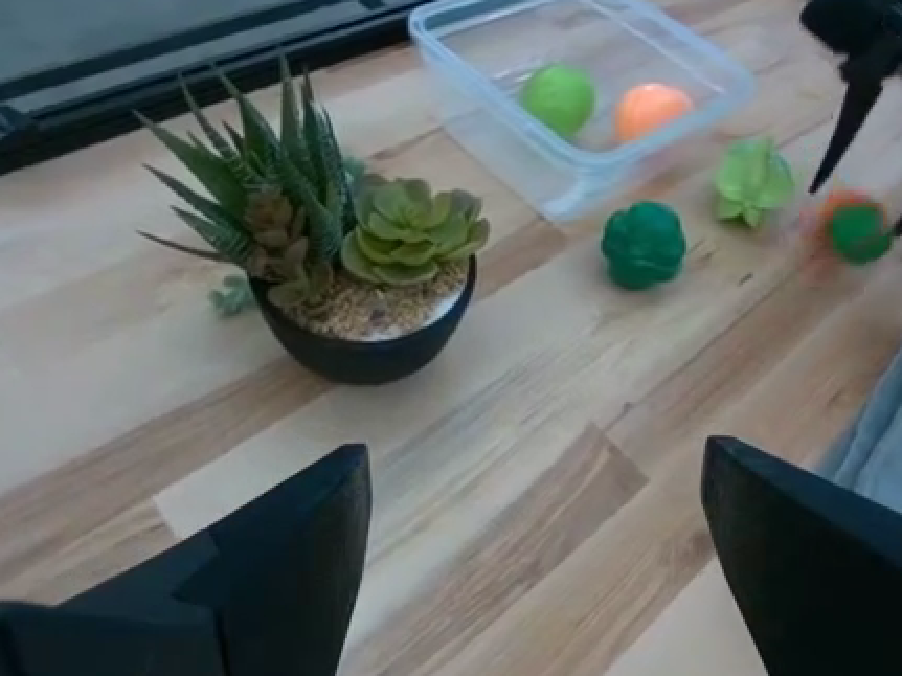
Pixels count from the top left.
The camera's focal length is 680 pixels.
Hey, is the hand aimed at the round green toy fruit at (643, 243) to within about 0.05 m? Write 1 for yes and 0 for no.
0

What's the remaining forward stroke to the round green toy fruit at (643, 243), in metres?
Approx. 0.272 m

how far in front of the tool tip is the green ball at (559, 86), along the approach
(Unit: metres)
Approx. 0.373 m

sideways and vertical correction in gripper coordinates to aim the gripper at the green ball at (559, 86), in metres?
Right: 0.046 m and up: 0.068 m

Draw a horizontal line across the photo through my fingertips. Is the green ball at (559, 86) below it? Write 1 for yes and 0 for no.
0

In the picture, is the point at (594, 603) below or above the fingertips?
Below

